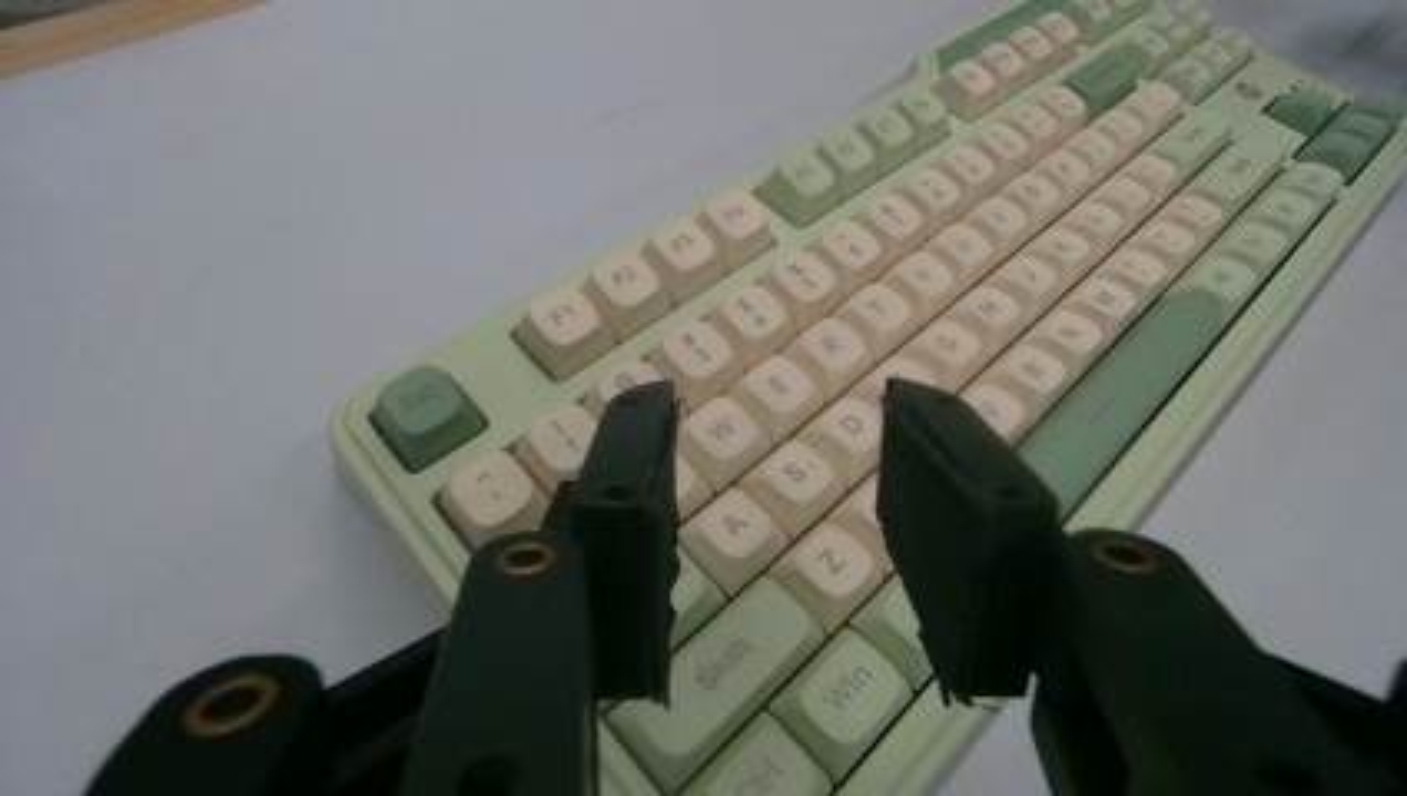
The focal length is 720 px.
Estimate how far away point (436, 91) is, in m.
0.292
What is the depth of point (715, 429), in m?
0.160
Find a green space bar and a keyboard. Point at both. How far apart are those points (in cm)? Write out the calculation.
Green space bar: at (1106, 409), depth ≈ 17.2 cm
Keyboard: at (1046, 240), depth ≈ 20.7 cm
Gap in the image plane ≈ 4.9 cm
Depth gap = 20.7 − 17.2 = 3.5 cm
Total distance = √(gap in the image plane² + depth gap²) = √(4.9² + 3.5²) = 6.0 cm
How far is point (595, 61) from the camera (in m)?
0.311
